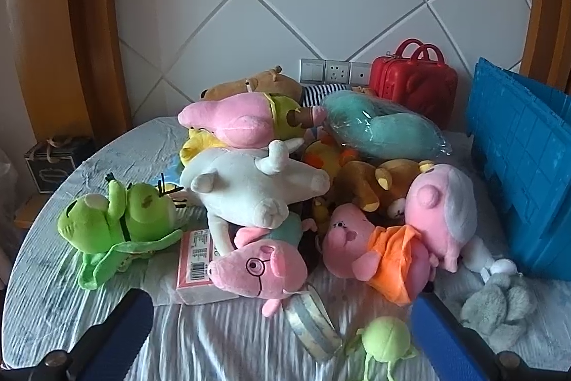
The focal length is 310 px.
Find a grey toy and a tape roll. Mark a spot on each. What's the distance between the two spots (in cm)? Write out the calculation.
Grey toy: pixel (497, 307), depth ≈ 35.2 cm
Tape roll: pixel (313, 325), depth ≈ 36.7 cm
Offset in the image plane ≈ 27.4 cm
Depth offset = 36.7 − 35.2 = 1.5 cm
Distance = √(offset in the image plane² + depth offset²) = √(27.4² + 1.5²) = 27.4 cm
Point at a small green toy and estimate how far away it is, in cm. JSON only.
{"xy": [384, 340], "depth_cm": 35.8}
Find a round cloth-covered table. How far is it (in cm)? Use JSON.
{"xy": [229, 363], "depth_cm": 37.3}
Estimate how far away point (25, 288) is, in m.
0.426
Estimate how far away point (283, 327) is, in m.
0.420
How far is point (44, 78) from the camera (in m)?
0.766
